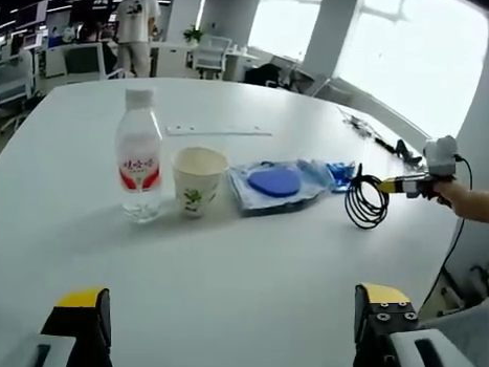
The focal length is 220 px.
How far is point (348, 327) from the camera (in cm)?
21.8
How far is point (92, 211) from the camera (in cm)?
27.7
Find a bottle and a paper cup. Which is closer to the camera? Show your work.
Bottle: at (137, 135), depth ≈ 20.5 cm
Paper cup: at (200, 167), depth ≈ 30.3 cm
Depths: 20.5 < 30.3
Closer: bottle
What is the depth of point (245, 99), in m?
0.835
